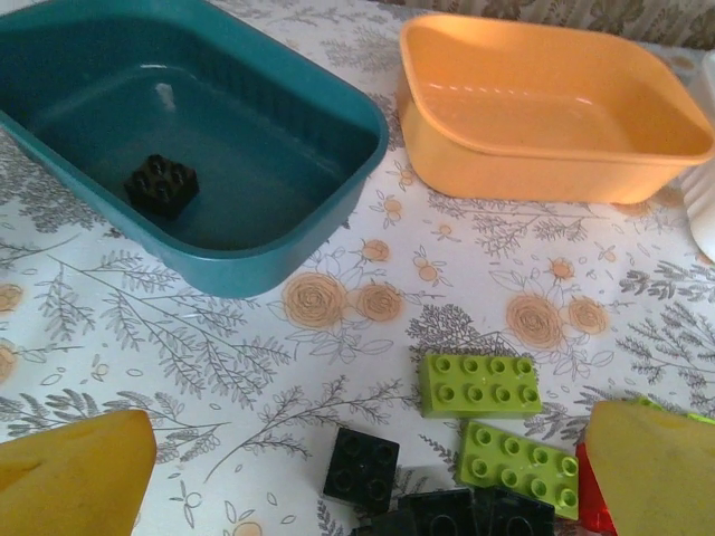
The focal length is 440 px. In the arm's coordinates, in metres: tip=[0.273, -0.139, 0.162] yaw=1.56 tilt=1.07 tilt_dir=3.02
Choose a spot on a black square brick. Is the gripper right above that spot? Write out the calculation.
Black square brick: at (361, 466)
Where the gripper would land: (311, 507)
Offset right in the image ≈ 0.021 m
Offset up in the image ≈ 0.015 m
Image right, in the arm's axes = (cos(yaw), sin(yaw)) = (cos(1.56), sin(1.56)) = (0.011, 1.000)
Image up, in the arm's axes = (-sin(yaw), cos(yaw)) = (-1.000, 0.011)
Move = offset right × image right + offset up × image up = 0.021 × (0.011, 1.000) + 0.015 × (-1.000, 0.011) = (-0.015, 0.021) m
New position = tip + move = (0.273, -0.139) + (-0.015, 0.021) = (0.258, -0.118) m
Length of the move = √((-0.015)² + 0.021²) = 0.026 m
Lined up (within 0.02 m)? 0.026 ≥ 0.02, so no
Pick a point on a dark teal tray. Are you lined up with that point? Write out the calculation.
Dark teal tray: at (279, 212)
Where the gripper would land: (311, 507)
Offset right in the image ≈ -0.033 m
Offset up in the image ≈ 0.179 m
Image right, in the arm's axes = (cos(yaw), sin(yaw)) = (cos(1.56), sin(1.56)) = (0.011, 1.000)
Image up, in the arm's axes = (-sin(yaw), cos(yaw)) = (-1.000, 0.011)
Move = offset right × image right + offset up × image up = -0.033 × (0.011, 1.000) + 0.179 × (-1.000, 0.011) = (-0.179, -0.031) m
New position = tip + move = (0.273, -0.139) + (-0.179, -0.031) = (0.094, -0.170) m
Length of the move = √((-0.179)² + (-0.031)²) = 0.182 m
Lined up (within 0.02 m)? 0.182 ≥ 0.02, so no
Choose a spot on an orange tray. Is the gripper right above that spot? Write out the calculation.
Orange tray: at (536, 168)
Where the gripper would land: (311, 507)
Offset right in the image ≈ 0.140 m
Offset up in the image ≈ 0.204 m
Image right, in the arm's axes = (cos(yaw), sin(yaw)) = (cos(1.56), sin(1.56)) = (0.011, 1.000)
Image up, in the arm's axes = (-sin(yaw), cos(yaw)) = (-1.000, 0.011)
Move = offset right × image right + offset up × image up = 0.140 × (0.011, 1.000) + 0.204 × (-1.000, 0.011) = (-0.202, 0.142) m
New position = tip + move = (0.273, -0.139) + (-0.202, 0.142) = (0.071, 0.003) m
Length of the move = √((-0.202)² + 0.142²) = 0.247 m
Lined up (within 0.02 m)? 0.247 ≥ 0.02, so no
